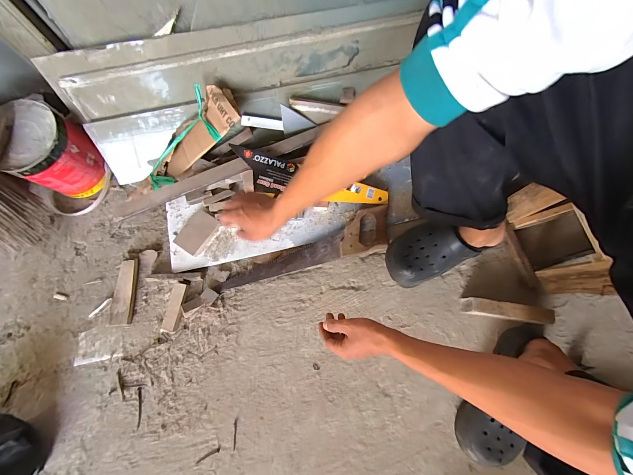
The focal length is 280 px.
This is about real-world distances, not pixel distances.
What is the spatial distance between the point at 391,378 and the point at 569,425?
1.201 feet

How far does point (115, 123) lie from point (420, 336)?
0.798 metres

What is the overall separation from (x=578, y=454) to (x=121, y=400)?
73.7 cm

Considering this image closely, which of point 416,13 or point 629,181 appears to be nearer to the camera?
point 629,181

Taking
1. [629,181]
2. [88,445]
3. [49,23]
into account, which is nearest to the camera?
[629,181]

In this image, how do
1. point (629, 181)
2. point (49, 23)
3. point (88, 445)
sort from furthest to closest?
point (88, 445), point (49, 23), point (629, 181)

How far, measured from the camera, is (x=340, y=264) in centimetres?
65.3

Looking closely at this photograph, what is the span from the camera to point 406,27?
1.929 feet

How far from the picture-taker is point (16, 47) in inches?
20.87

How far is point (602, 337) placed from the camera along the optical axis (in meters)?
0.605

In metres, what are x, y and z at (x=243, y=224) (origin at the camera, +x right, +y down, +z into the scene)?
(-0.131, -0.023, 0.501)

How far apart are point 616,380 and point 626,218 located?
45.6 centimetres

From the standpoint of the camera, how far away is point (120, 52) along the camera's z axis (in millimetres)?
530

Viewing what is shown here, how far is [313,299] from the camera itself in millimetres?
632

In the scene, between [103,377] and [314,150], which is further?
[103,377]

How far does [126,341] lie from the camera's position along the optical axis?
23.95 inches

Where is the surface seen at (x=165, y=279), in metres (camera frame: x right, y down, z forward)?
(-0.339, 0.094, 0.626)

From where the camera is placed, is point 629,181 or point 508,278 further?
point 508,278

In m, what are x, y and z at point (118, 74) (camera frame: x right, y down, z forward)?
(-0.388, -0.319, 0.547)

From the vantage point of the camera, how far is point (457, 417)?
0.538m

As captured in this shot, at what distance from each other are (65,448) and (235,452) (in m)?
0.344

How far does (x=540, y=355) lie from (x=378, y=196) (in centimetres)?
42.7

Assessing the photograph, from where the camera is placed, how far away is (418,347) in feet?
1.285
